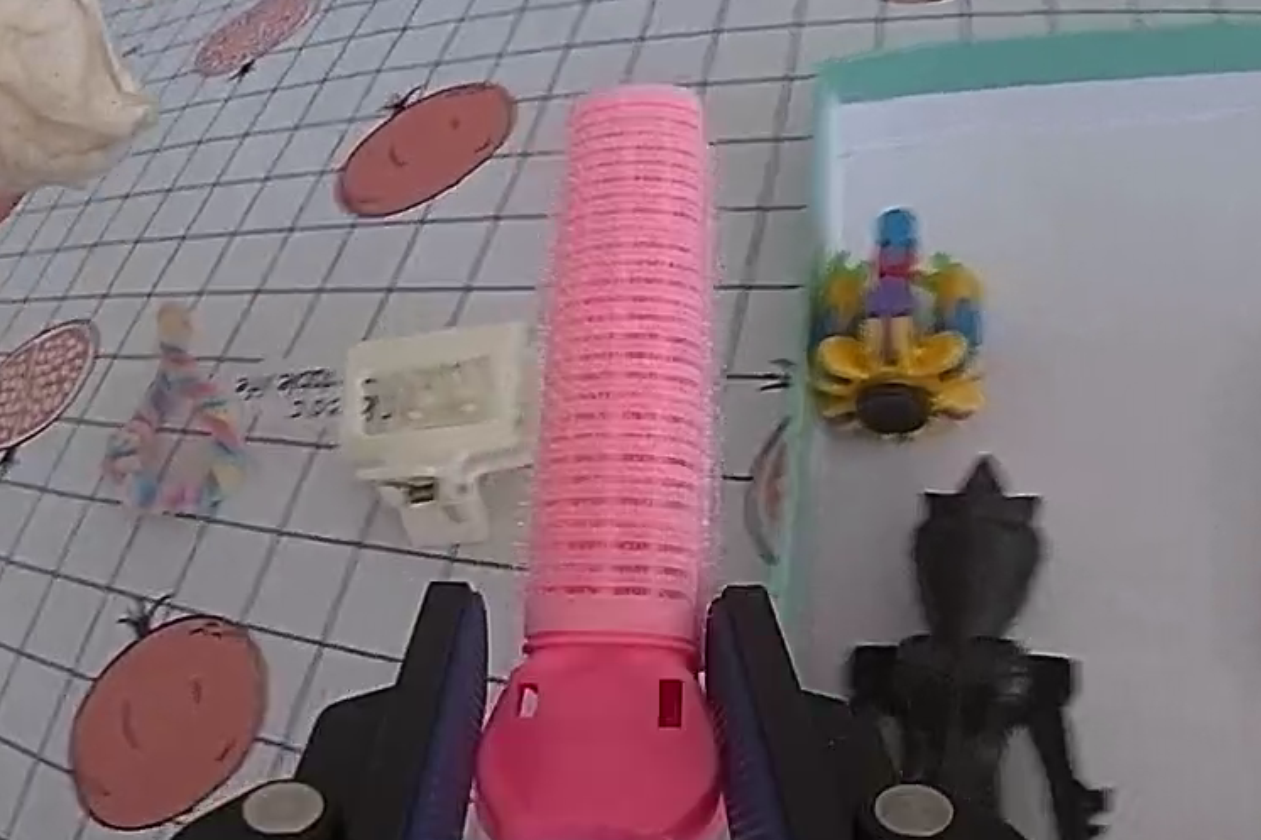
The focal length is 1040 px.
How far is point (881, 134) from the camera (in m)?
0.275
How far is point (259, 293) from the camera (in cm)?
34.4
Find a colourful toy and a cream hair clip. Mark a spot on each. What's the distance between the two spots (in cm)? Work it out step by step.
Colourful toy: at (896, 333), depth ~ 20.1 cm
Cream hair clip: at (440, 426), depth ~ 24.7 cm
Gap across the image ~ 9.9 cm
Depth gap = 24.7 - 20.1 = 4.6 cm
Straight-line distance = sqrt(gap across the image**2 + depth gap**2) = sqrt(9.9**2 + 4.6**2) = 10.9 cm
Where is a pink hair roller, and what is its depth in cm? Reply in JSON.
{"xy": [629, 367], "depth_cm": 13.0}
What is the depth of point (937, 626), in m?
0.174
